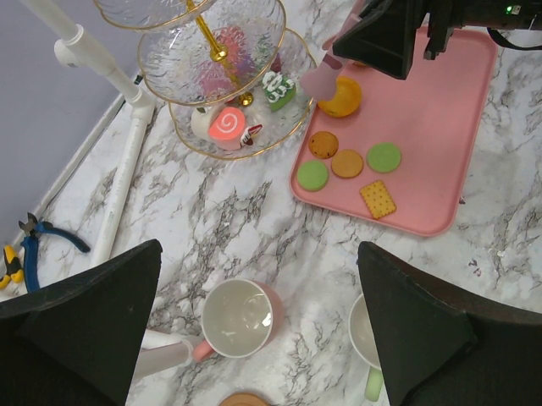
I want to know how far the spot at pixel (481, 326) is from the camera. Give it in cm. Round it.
6 cm
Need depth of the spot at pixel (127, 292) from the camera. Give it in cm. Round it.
12 cm
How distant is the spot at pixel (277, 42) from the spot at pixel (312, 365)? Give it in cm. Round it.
40 cm
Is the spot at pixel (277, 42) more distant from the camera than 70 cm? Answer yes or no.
No
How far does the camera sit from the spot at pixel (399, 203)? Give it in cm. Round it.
44 cm
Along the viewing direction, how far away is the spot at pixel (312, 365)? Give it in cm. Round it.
42 cm
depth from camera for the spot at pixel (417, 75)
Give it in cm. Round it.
48 cm
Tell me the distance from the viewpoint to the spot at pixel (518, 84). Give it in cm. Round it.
44 cm
